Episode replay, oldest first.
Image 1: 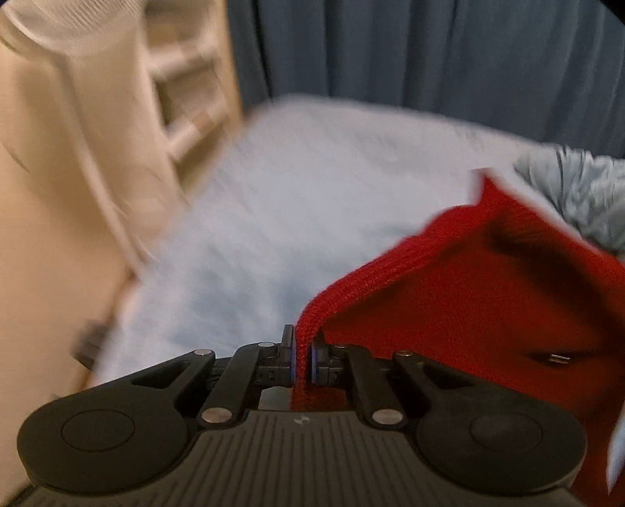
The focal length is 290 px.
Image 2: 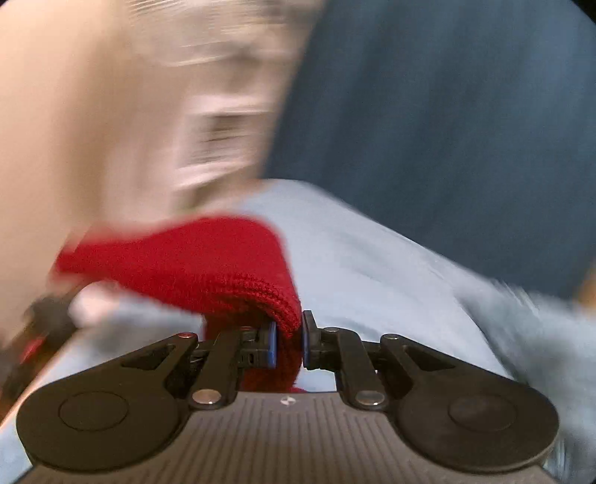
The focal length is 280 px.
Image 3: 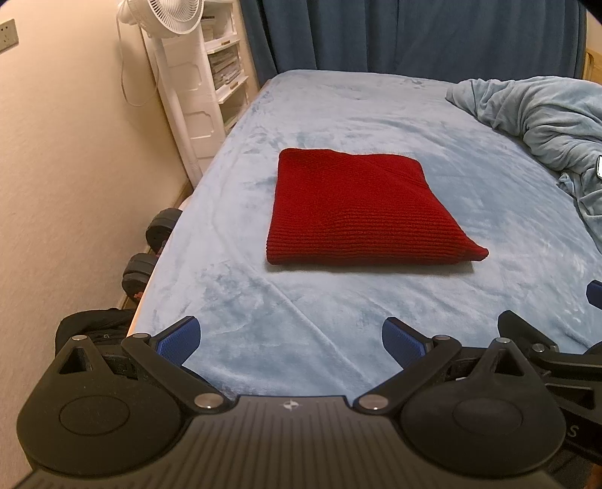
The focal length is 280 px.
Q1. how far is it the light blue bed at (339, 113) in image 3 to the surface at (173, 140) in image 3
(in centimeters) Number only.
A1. 78.7

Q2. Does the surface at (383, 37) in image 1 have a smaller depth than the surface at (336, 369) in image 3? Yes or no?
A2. no

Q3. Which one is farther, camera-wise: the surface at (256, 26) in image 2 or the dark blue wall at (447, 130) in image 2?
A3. dark blue wall at (447, 130) in image 2

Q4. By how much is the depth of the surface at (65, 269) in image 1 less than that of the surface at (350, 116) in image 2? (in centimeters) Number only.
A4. 39.2

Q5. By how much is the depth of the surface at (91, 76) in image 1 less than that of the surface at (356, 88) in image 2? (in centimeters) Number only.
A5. 48.8

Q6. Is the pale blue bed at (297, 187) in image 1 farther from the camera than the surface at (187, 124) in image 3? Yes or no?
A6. no

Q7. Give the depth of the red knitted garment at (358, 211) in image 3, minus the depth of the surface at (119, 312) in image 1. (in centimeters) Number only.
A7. -44.8

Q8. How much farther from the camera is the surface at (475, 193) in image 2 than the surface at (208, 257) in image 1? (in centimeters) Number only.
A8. 57.2

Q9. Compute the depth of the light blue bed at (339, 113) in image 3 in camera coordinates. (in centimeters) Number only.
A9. 83.7

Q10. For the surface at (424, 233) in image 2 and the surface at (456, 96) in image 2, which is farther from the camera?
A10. surface at (424, 233) in image 2

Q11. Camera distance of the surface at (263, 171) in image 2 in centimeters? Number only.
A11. 117.7

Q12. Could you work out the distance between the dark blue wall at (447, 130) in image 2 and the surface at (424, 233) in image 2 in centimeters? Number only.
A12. 46.3

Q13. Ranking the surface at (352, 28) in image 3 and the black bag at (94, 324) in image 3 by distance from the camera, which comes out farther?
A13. surface at (352, 28) in image 3

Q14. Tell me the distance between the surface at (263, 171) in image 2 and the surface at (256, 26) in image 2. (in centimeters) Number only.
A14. 62.6

